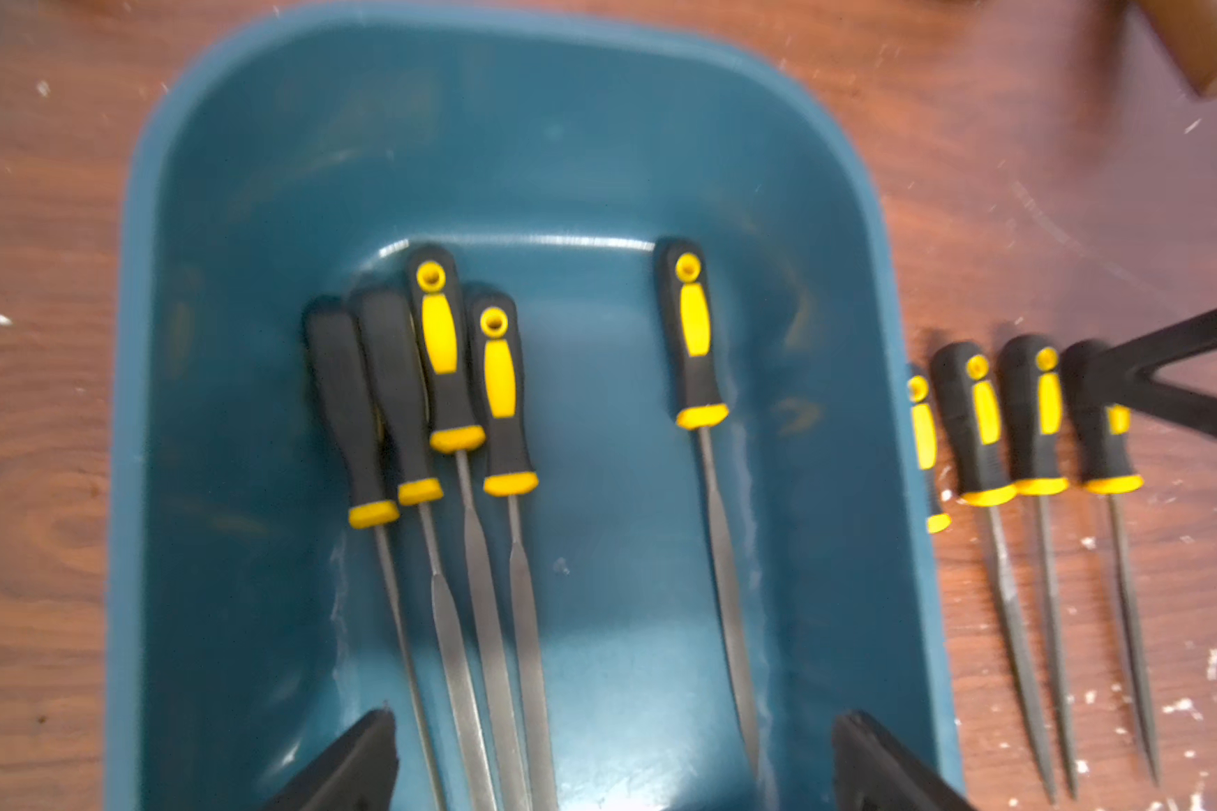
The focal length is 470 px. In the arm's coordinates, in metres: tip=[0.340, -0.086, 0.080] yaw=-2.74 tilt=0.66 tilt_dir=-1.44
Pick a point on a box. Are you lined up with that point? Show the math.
Box: pixel (243, 183)
Spot straight below the gripper: (569, 648)
Error right in the image: about -0.081 m
Error up in the image: about 0.107 m
Image right, in the arm's axes = (cos(yaw), sin(yaw)) = (cos(-2.74), sin(-2.74)) = (-0.920, -0.391)
Image up, in the arm's axes = (-sin(yaw), cos(yaw)) = (0.391, -0.920)
Move = error right * image right + error up * image up = -0.081 * (-0.920, -0.391) + 0.107 * (0.391, -0.920) = (0.116, -0.067) m
Goal = tip + move = (0.340, -0.086) + (0.116, -0.067) = (0.456, -0.153) m
Distance to move = sqrt(0.116^2 + (-0.067)^2) = 0.134 m
Lined up (within 0.02 m)? 0.134 >= 0.02, so no
